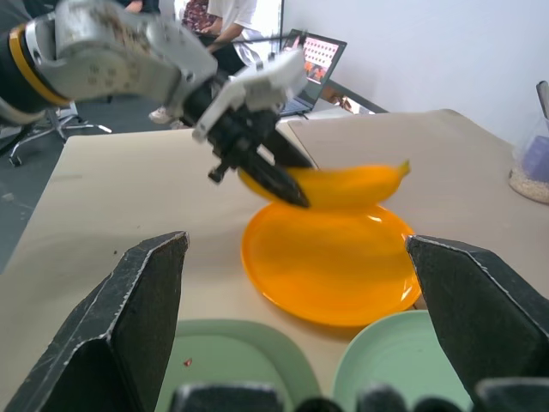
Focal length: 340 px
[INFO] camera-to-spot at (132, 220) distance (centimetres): 41.7
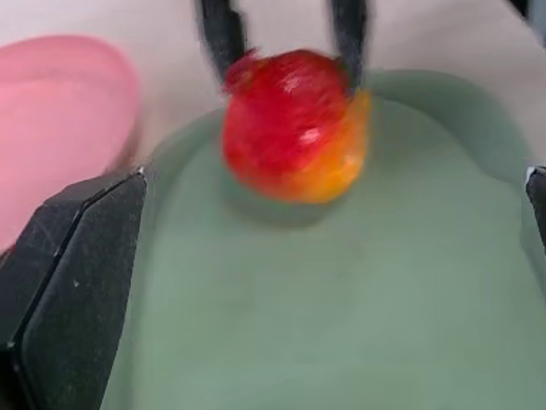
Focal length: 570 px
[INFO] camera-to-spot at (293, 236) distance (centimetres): 27.1
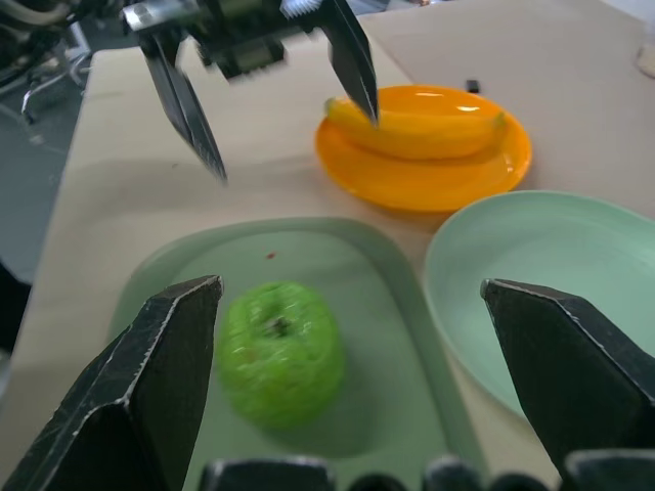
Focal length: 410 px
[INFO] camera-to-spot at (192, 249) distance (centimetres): 30.4
